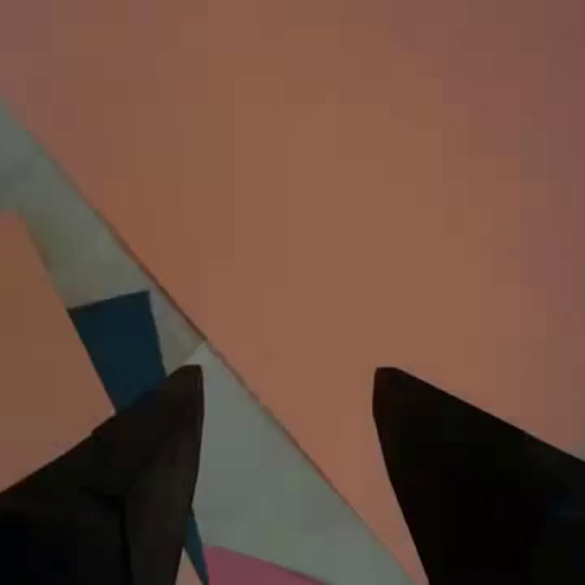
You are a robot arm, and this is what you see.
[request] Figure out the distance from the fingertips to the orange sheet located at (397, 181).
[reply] 102mm
